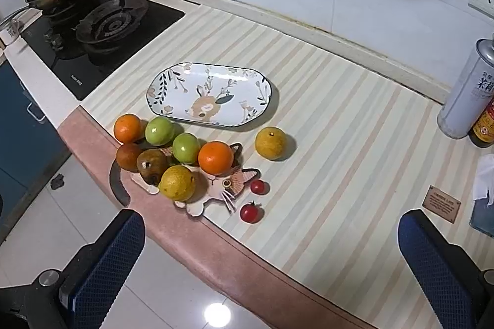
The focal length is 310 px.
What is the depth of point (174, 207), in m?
0.519
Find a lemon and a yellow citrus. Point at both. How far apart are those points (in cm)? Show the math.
Lemon: at (177, 183), depth ≈ 48.7 cm
Yellow citrus: at (271, 143), depth ≈ 52.9 cm
Offset across the image ≈ 16.9 cm
Depth offset = 52.9 − 48.7 = 4.2 cm
Total distance = √(offset across the image² + depth offset²) = √(16.9² + 4.2²) = 17.4 cm
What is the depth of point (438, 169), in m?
0.533
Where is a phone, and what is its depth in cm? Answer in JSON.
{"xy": [490, 209], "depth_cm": 46.5}
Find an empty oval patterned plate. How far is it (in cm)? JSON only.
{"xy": [210, 95], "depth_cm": 65.5}
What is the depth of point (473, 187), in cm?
50.1
